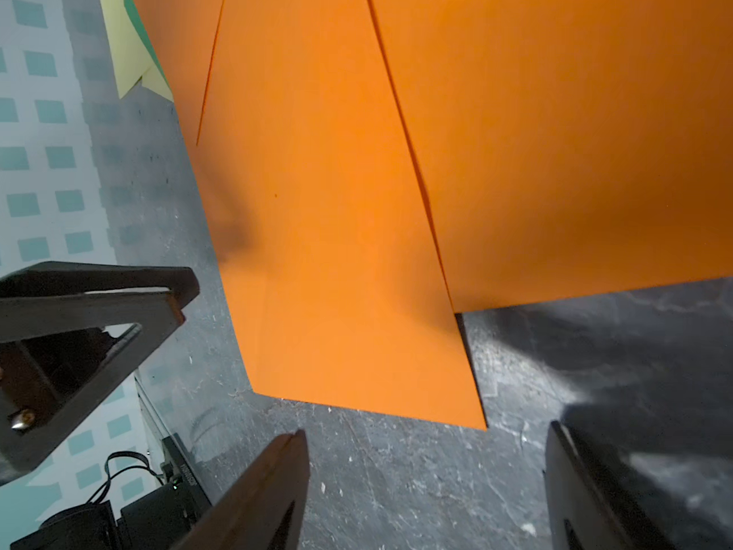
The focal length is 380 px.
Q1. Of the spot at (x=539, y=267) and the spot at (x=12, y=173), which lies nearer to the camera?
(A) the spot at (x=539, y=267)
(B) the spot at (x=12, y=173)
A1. (A)

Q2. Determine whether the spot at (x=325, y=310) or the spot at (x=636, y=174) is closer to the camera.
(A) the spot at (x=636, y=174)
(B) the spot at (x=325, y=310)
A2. (A)

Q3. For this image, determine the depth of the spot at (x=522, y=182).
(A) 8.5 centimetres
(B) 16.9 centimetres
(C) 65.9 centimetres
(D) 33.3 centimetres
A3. (A)

